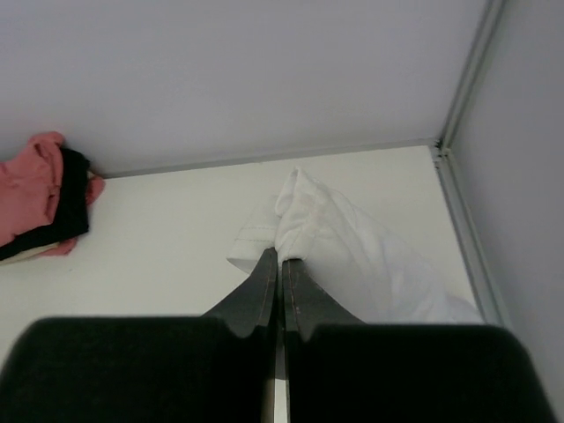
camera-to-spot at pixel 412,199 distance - 743 mm
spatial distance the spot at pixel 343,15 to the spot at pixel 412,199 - 390 mm
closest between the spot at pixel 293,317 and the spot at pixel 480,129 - the spot at pixel 293,317
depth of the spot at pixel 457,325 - 34 mm
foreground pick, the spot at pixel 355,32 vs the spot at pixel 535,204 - the spot at pixel 535,204
